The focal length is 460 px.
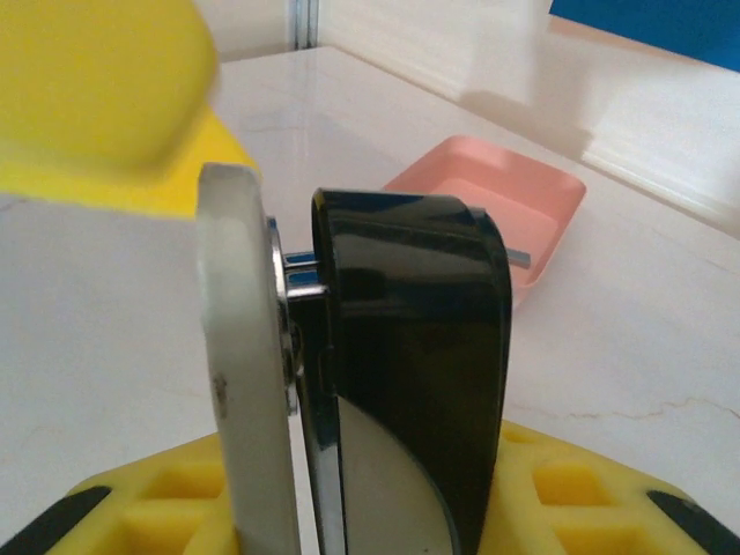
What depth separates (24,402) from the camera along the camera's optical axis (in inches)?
9.09

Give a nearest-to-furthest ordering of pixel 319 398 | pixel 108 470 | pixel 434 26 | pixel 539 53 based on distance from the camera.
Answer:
pixel 319 398 → pixel 108 470 → pixel 539 53 → pixel 434 26

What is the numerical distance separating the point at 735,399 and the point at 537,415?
14.2 centimetres

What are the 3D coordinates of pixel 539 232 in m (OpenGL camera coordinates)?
(0.150, 0.039, -0.397)

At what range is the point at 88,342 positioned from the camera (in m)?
0.262

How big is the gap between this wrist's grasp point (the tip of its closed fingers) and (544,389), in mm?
215

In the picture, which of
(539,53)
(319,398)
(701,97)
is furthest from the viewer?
(539,53)

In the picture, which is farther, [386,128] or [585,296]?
[386,128]

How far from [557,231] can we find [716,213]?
0.661 feet

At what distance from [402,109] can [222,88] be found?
222 mm

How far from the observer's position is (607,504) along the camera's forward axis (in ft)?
0.204

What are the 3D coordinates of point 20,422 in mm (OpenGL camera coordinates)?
(-172, -72, -223)

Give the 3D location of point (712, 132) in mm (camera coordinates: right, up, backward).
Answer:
(329, 139, -429)

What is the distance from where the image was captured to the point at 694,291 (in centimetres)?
36.7

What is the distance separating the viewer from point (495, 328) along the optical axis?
0.054 meters

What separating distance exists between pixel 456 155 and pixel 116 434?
1.152 feet

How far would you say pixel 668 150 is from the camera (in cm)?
46.1

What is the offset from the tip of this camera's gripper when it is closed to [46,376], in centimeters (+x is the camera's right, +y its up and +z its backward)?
(-17.5, -2.0, -14.9)

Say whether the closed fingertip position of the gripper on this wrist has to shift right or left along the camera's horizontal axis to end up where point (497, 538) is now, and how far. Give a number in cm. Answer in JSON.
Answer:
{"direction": "right", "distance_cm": 1.8}

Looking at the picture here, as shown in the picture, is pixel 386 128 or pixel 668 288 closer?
pixel 668 288

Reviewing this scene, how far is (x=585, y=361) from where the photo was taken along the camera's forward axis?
299mm

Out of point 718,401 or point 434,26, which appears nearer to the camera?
point 718,401

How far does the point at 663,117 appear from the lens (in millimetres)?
453

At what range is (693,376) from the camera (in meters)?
0.300

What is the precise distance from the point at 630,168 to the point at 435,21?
1.011ft

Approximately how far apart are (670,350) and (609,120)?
0.286m

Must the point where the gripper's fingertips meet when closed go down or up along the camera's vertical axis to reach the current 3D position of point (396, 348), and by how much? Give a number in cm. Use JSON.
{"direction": "up", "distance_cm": 2.5}
